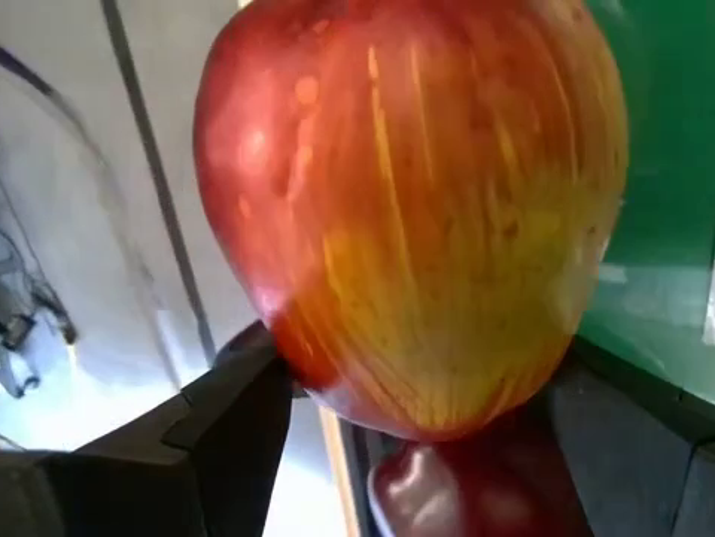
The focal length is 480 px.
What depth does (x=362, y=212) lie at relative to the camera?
63 millimetres

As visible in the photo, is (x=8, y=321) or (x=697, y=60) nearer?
(x=697, y=60)

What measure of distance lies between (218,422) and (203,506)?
1.0 cm

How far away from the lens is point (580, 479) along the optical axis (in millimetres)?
86

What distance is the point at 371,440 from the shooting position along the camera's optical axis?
0.188 meters

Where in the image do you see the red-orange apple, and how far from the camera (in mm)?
(410, 211), 62 mm

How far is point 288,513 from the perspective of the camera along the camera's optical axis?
281 mm

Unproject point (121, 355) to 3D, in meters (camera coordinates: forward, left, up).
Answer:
(2.289, 1.105, -0.409)

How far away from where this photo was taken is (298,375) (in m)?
0.086

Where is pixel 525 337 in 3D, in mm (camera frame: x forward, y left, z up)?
(75, -27, -11)

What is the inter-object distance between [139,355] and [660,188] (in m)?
2.372

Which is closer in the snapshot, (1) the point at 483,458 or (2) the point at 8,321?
(1) the point at 483,458

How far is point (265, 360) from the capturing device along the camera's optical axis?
88mm

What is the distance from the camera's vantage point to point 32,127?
6.033ft

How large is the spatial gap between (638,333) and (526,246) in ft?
0.277

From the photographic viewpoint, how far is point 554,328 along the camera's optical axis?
0.077 m

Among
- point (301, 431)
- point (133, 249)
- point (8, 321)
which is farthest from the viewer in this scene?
point (8, 321)

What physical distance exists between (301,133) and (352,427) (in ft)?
0.497
